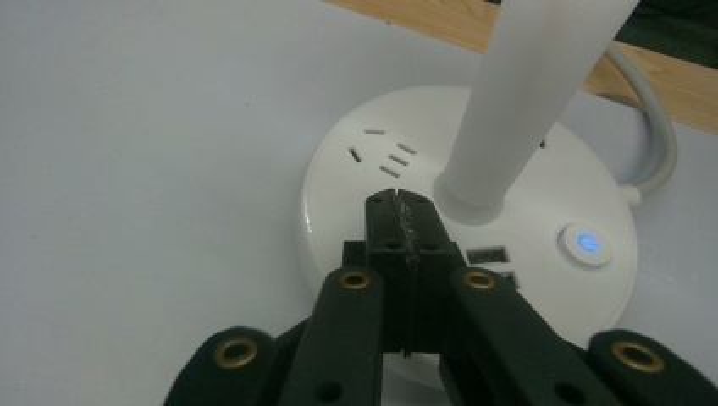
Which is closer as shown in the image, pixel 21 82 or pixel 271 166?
pixel 271 166

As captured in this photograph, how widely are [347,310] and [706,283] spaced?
168 mm

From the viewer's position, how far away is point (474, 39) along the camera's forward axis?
0.846 feet

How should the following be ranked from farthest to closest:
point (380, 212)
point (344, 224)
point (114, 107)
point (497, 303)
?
point (114, 107)
point (344, 224)
point (380, 212)
point (497, 303)

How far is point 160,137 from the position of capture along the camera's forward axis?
0.17m

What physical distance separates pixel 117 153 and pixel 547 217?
18.4 cm

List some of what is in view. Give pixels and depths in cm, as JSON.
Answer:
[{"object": "power button", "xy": [585, 244], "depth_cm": 11.9}, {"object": "stem", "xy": [524, 93], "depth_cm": 8.1}]

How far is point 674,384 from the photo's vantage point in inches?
1.95

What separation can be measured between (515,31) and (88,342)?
0.519 feet

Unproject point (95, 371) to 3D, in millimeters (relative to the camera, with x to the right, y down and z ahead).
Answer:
(-87, 56, 121)

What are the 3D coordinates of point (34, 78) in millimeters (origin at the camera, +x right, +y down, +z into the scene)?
(-170, -65, 192)

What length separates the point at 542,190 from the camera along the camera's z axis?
131 millimetres

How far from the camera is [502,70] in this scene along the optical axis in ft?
0.26

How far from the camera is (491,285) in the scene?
0.234 feet

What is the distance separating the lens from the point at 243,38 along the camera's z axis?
8.59 inches

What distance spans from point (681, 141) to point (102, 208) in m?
0.28

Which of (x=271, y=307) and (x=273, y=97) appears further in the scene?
(x=273, y=97)

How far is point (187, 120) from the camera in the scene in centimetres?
18.1
